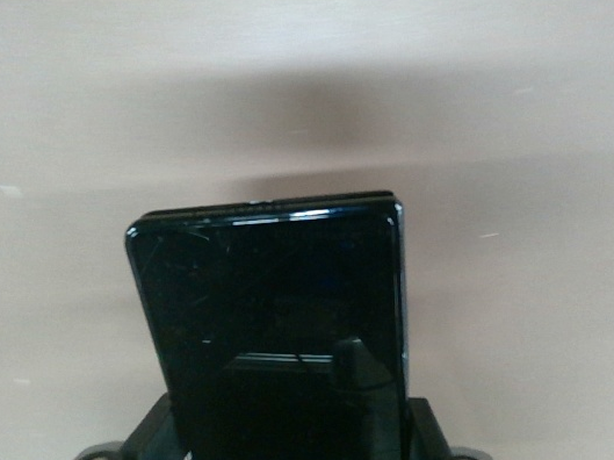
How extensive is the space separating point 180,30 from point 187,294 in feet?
0.36

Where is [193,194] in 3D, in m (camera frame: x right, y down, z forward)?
(-0.049, -0.015, 0.197)

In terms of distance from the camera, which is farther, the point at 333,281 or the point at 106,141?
the point at 106,141

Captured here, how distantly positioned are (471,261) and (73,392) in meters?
0.21

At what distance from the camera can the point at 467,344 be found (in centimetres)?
21.5

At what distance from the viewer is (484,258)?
0.20 m

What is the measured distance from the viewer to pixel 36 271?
0.21 metres

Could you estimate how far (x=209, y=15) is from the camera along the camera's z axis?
6.76 inches

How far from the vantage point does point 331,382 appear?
0.12 meters

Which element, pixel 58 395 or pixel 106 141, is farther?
pixel 58 395

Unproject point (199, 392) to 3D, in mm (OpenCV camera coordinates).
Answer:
(-31, 47, 128)

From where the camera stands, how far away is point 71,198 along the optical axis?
0.660 ft

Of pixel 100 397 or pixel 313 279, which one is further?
pixel 100 397

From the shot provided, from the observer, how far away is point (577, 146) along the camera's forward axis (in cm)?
17.9

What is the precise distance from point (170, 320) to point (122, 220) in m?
0.10

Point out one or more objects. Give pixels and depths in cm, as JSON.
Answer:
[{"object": "black phone", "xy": [271, 353], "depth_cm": 12.2}]

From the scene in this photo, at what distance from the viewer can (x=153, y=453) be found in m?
0.12

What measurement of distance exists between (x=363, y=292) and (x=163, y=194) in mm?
118
